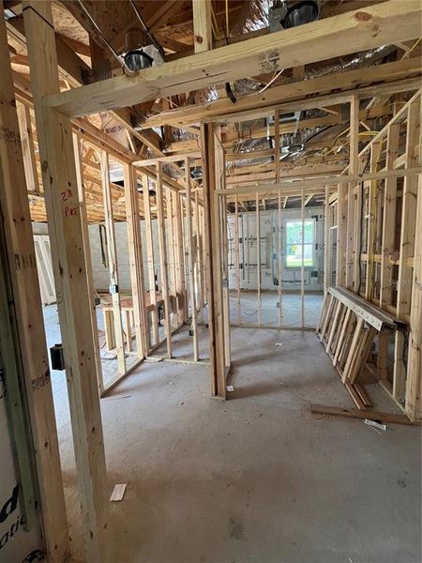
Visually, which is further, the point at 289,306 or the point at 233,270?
the point at 233,270

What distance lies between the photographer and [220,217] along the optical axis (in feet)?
8.40

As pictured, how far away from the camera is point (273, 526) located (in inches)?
53.4

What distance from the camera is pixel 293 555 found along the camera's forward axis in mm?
1226

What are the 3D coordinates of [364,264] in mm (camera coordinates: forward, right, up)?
(3346, 2037, 231)

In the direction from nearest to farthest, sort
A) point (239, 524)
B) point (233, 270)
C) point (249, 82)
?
1. point (239, 524)
2. point (249, 82)
3. point (233, 270)

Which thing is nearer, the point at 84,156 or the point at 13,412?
the point at 13,412

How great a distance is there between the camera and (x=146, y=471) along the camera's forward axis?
1.73m

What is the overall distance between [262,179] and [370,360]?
335 centimetres

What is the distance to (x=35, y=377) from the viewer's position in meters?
1.10

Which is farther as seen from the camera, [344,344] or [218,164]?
[344,344]

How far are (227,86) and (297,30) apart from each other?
4.81ft

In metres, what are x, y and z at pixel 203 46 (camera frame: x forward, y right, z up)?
(0.77, -0.02, 0.71)

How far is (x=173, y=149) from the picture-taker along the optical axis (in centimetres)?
322

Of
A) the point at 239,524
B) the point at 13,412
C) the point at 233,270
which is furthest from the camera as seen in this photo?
the point at 233,270

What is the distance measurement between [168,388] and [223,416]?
0.76 m

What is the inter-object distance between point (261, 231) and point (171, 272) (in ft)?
13.1

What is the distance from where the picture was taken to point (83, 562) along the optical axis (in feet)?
4.03

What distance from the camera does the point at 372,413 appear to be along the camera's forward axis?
219 centimetres

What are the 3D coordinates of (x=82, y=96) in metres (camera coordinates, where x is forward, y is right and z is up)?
(0.86, -0.44, 0.63)

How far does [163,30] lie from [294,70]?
3.56 ft

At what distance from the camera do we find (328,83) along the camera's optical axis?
1.91 m

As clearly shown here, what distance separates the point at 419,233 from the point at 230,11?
2246 millimetres
